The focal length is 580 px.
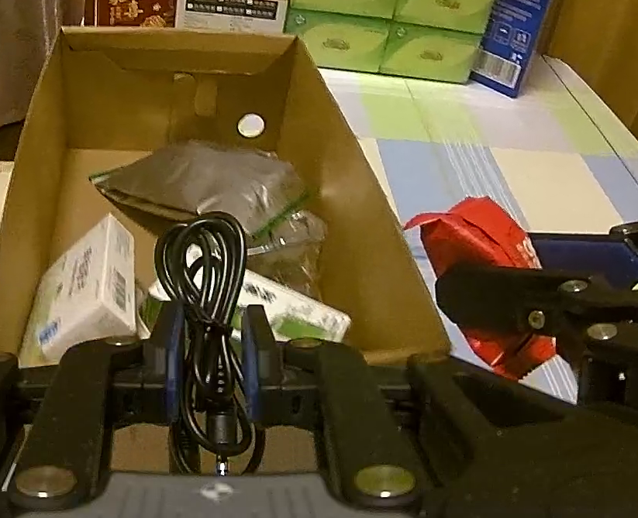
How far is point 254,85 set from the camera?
499 mm

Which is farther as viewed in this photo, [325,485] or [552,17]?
[552,17]

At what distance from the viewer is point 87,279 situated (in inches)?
12.05

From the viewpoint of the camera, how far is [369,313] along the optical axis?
34.9 cm

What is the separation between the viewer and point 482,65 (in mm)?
753

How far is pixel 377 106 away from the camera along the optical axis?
0.677 m

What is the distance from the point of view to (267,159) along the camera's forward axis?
0.429m

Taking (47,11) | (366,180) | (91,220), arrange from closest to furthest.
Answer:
(366,180)
(91,220)
(47,11)

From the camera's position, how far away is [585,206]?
61.6 cm

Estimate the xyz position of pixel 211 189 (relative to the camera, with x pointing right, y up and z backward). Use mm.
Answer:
(-77, 50, -410)

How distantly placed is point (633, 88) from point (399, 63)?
61.1 cm

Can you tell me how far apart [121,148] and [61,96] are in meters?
0.086

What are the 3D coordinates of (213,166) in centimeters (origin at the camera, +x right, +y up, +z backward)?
(-7.9, 7.0, -42.7)

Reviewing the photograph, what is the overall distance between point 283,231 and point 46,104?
0.199 meters

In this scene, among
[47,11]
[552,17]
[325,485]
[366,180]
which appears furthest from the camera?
[47,11]

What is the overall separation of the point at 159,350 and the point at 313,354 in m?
0.029

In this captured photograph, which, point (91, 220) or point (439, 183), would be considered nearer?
point (91, 220)

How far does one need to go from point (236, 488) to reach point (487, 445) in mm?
33

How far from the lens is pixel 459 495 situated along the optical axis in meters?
0.062

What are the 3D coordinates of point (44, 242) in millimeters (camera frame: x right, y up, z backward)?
(-198, 8, -387)

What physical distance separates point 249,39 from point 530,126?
42.5cm

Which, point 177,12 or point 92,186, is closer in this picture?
point 92,186

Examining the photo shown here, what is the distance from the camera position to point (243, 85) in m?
0.496
